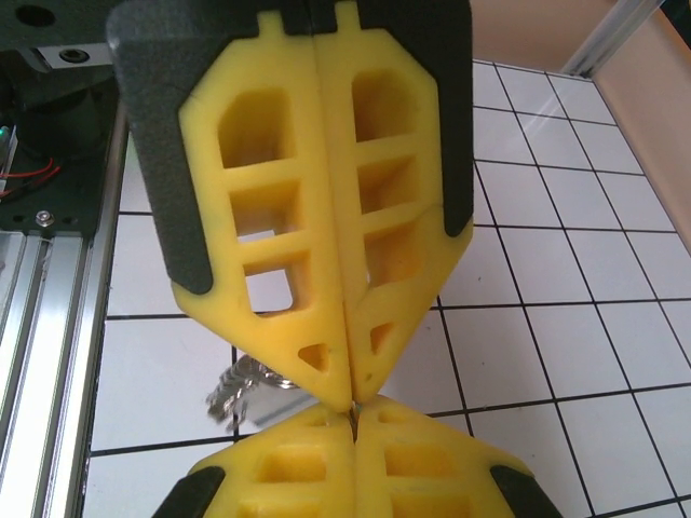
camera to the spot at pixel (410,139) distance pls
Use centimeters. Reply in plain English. From where the picture was taken, the spot at pixel (410,139) is about 6.8 centimetres away.
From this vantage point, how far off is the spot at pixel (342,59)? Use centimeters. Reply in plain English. From where the picture was taken, the spot at pixel (342,59) is about 6.2 centimetres away.
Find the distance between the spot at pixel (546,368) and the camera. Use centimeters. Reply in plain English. From where the picture was taken, the spot at pixel (546,368) is about 42.6 centimetres away.
